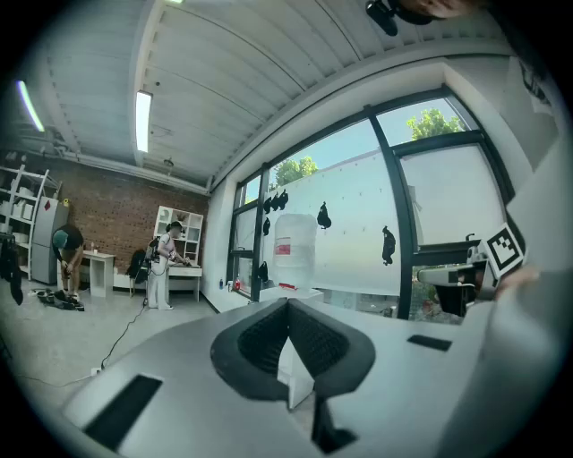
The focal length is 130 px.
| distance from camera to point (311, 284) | 0.77 meters |
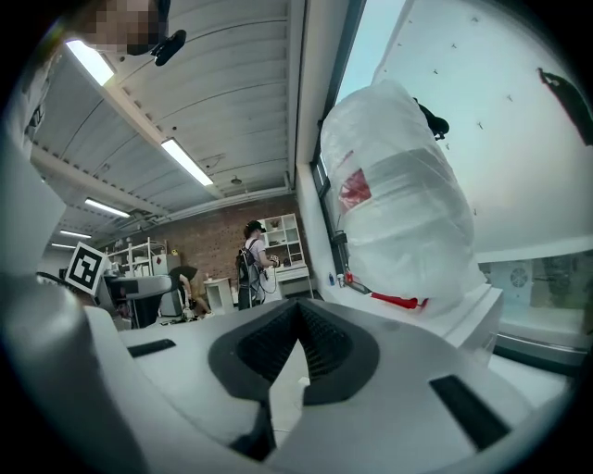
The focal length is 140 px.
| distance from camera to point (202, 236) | 3.28 meters |
